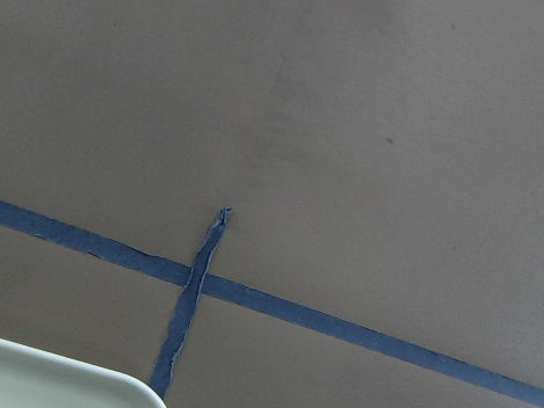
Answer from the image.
Input: Based on this photo, what's the distance between the spot at pixel (328, 267) and the spot at pixel (108, 321) (millimeters)?
Output: approx. 111 mm
Input: Based on this photo, what's the distance between the spot at pixel (324, 31) and the spot at pixel (513, 123) (millimeters)?
Output: approx. 134 mm
Input: Based on this photo, what's the distance between the spot at pixel (227, 197) and the spot at pixel (284, 145) (millimeters)?
Output: approx. 43 mm
Input: Is the spot at pixel (328, 267) more than 100 mm from where the picture was taken?
Output: yes
Input: Need depth of the spot at pixel (324, 31) from the camera. I need it in millimeters.
Output: approx. 305 mm
Input: which is nearer, the spot at pixel (513, 123) or the spot at pixel (227, 197)
Output: the spot at pixel (227, 197)
